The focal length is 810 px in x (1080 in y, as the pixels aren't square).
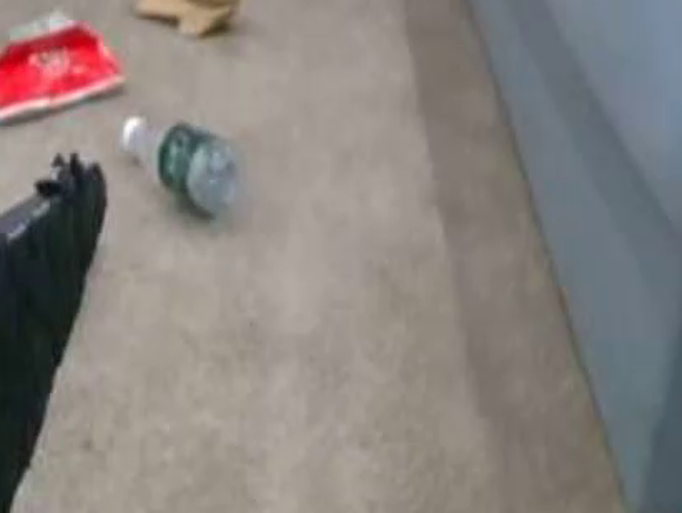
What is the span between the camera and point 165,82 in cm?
109.0

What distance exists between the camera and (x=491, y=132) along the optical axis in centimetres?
104.5

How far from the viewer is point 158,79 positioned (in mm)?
1097

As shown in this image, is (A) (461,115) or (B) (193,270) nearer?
(B) (193,270)

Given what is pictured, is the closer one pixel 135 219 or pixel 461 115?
pixel 135 219

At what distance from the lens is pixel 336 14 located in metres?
1.313

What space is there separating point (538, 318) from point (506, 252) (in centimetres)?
9.0

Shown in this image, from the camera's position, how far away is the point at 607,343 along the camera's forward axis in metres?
0.650

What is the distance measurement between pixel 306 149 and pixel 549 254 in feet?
1.036

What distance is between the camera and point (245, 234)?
33.30 inches

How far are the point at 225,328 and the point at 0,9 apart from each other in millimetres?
730

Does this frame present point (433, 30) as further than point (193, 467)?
Yes

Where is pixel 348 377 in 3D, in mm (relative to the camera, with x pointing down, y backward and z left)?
(78, -703, -8)

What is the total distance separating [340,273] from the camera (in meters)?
0.809

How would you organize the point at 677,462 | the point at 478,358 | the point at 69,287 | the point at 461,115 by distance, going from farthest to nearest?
the point at 461,115 → the point at 478,358 → the point at 677,462 → the point at 69,287

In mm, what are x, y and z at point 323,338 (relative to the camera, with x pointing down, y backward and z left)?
(55, -737, 15)

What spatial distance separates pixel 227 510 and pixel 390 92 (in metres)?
0.617

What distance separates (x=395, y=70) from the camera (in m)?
1.166

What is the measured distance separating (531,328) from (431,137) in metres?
0.322

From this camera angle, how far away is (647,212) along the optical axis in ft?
1.860

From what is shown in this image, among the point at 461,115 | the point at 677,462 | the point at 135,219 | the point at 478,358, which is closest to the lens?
the point at 677,462

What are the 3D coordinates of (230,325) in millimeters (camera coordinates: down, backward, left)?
(47, -741, 99)

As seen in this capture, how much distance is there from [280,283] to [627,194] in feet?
1.105
